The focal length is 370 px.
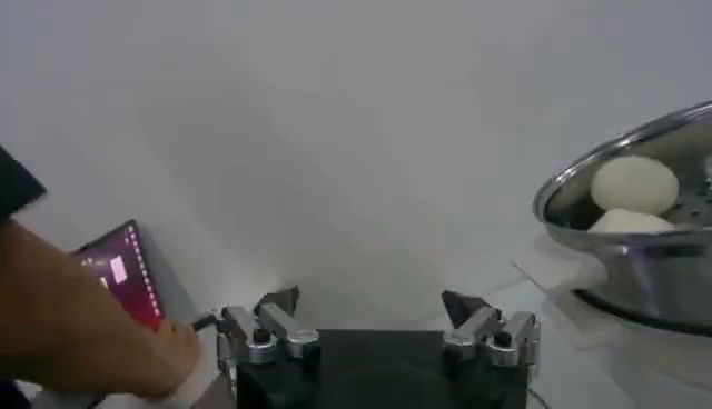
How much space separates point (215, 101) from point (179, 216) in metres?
0.257

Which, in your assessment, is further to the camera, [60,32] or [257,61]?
[60,32]

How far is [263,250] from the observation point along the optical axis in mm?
760

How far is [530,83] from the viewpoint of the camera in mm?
606

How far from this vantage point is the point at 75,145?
804 millimetres

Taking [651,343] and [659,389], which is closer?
[651,343]

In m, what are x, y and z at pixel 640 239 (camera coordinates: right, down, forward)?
(0.179, 0.019, 0.231)

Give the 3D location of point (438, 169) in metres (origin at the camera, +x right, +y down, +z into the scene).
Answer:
(0.147, -0.072, 0.661)

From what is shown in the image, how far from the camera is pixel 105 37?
74.1 centimetres

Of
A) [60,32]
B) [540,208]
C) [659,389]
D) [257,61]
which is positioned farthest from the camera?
[60,32]

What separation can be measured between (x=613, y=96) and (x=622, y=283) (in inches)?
18.30

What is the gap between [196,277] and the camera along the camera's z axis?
80.6 cm

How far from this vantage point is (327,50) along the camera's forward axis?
0.659 m

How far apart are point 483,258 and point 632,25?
436 millimetres

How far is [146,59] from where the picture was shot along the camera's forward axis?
2.403ft

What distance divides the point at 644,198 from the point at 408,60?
1.358ft

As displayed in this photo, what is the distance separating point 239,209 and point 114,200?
1.006 ft

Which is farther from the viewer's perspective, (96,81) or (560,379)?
(96,81)

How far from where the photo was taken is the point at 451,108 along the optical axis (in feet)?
2.088

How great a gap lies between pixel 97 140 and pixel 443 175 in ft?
2.414

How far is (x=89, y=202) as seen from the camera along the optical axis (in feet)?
2.707

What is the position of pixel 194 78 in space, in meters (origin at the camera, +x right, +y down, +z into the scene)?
(-0.321, -0.258, 0.720)

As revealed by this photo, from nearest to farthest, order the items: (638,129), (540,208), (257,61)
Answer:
(540,208) → (638,129) → (257,61)
